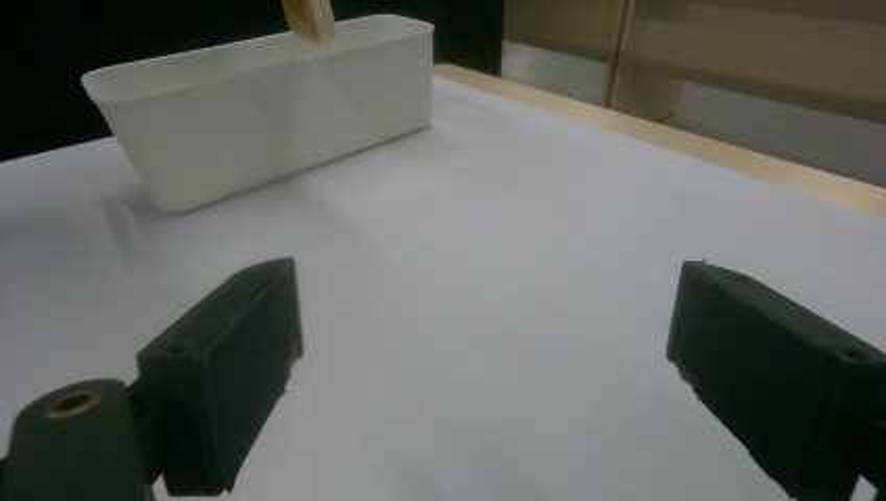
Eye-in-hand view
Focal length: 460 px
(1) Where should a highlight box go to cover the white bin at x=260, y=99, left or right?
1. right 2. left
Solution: 2
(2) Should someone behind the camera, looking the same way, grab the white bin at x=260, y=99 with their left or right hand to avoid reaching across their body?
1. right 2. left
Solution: 2
